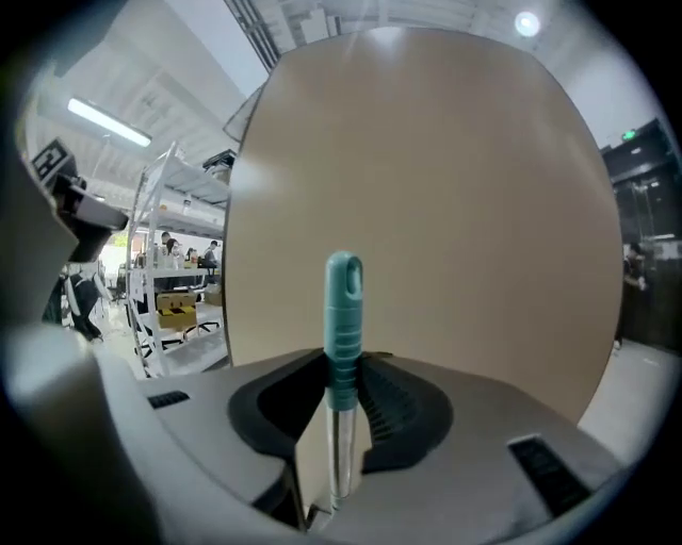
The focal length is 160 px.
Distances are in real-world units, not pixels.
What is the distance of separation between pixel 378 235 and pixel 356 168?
0.098 meters

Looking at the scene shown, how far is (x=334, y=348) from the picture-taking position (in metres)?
0.093

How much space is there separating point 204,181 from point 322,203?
1.905 m

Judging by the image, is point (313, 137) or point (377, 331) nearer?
point (377, 331)

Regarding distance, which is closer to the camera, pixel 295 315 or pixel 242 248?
pixel 295 315

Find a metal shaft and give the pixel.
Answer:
(338, 452)

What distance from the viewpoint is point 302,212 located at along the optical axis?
0.214 m

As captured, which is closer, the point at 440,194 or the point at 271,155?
the point at 440,194

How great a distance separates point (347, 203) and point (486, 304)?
0.692 ft

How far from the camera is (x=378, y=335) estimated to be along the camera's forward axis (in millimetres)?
182

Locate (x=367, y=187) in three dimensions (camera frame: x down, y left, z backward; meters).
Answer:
(-0.105, -0.033, -0.190)

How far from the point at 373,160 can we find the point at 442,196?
10.0 centimetres

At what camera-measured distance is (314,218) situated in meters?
0.208

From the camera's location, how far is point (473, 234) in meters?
0.156

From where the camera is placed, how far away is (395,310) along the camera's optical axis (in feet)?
0.587

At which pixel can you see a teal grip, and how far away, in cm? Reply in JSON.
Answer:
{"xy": [343, 314], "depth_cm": 9.3}

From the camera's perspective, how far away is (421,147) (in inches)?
6.72

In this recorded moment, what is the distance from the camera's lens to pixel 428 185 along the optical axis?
0.170m

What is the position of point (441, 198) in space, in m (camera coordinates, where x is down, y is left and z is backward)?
(-0.087, -0.121, -0.166)
